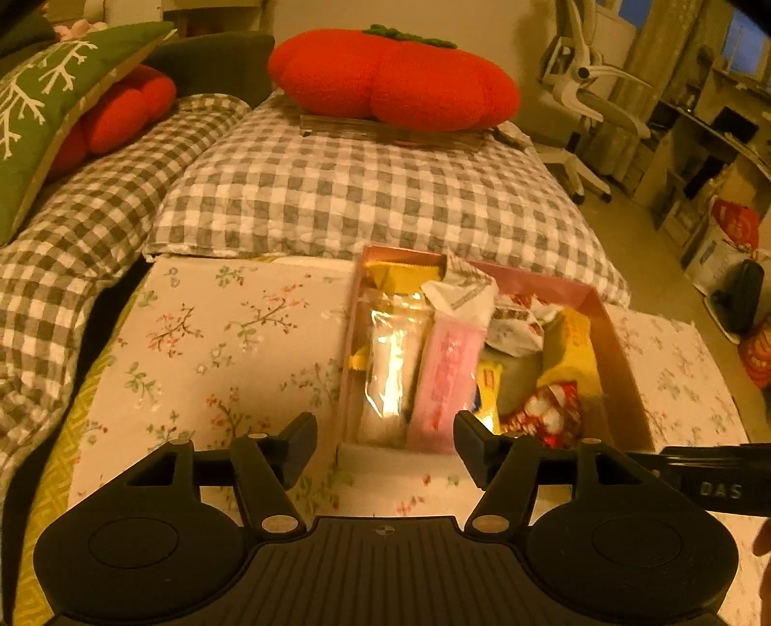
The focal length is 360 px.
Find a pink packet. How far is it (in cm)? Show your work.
Pixel: (445, 392)
Endpoints: (433, 452), (459, 320)
Span in the image = sqrt((459 - 433)**2 + (452 - 320)**2) = 135 px
Physical span ~ 9.0 cm
Depth = focal length * physical span / span in the image = 360 * 9.0 / 135 = 24.0 cm
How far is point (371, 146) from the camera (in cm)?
40.8
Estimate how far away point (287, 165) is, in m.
0.342
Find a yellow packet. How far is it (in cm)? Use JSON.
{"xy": [488, 372], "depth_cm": 25.8}
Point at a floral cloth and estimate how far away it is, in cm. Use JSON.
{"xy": [223, 350], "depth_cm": 27.7}
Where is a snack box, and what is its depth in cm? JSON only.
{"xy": [622, 424], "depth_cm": 26.7}
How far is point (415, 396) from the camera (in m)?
0.245
